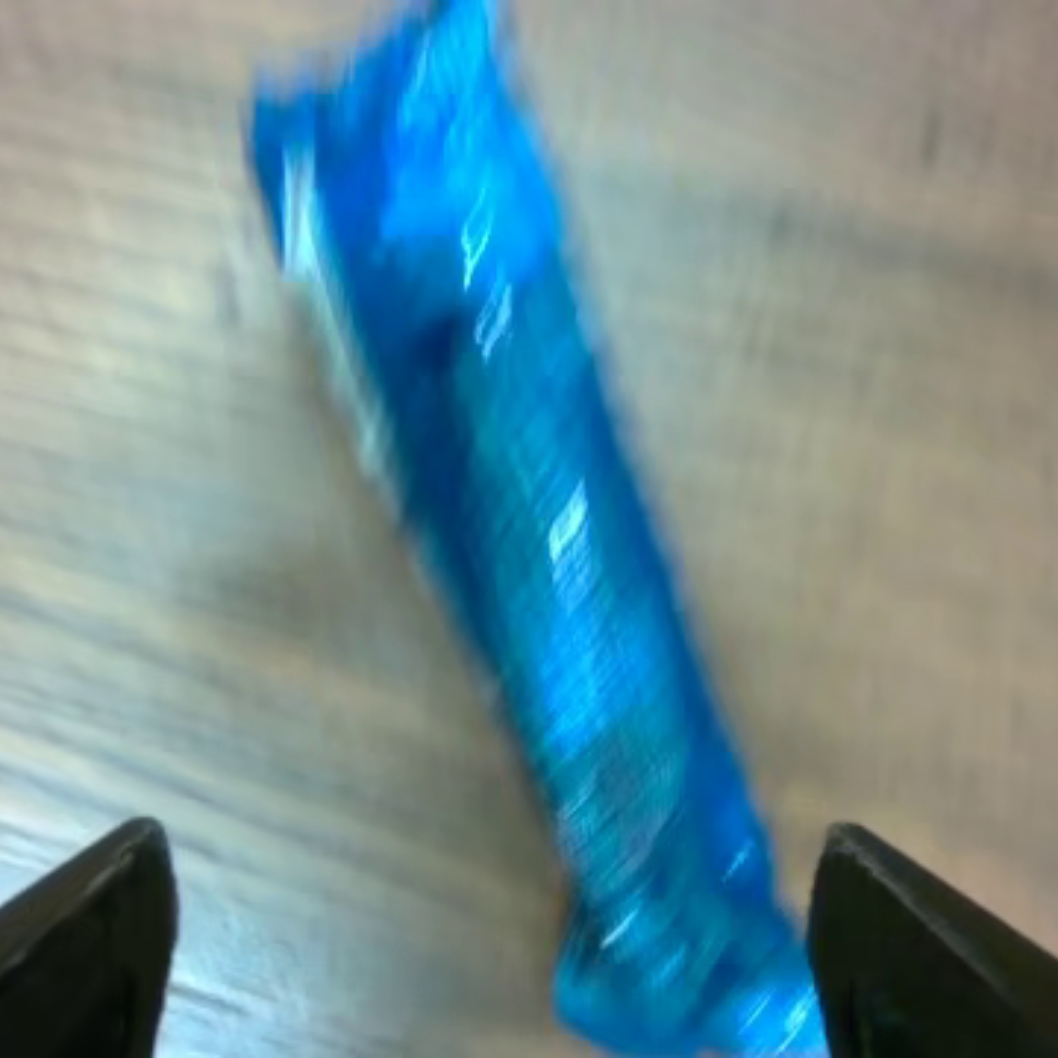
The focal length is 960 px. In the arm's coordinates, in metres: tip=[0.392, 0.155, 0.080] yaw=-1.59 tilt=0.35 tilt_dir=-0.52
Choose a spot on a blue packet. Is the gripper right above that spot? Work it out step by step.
Blue packet: pixel (401, 174)
Going straight down, the gripper lands at: (411, 652)
Offset right in the picture ≈ -0.003 m
Offset up in the picture ≈ 0.084 m
Picture right, in the arm's axes = (cos(yaw), sin(yaw)) = (cos(-1.59), sin(-1.59)) = (-0.019, -1.000)
Picture up, in the arm's axes = (-sin(yaw), cos(yaw)) = (1.000, -0.019)
Move = offset right × picture right + offset up × picture up = -0.003 × (-0.019, -1.000) + 0.084 × (1.000, -0.019) = (0.084, 0.001) m
Goal = tip + move = (0.392, 0.155) + (0.084, 0.001) = (0.476, 0.156) m
Length of the move = √(0.084² + 0.001²) = 0.084 m
Lined up (within 0.02 m)? 0.084 ≥ 0.02, so no
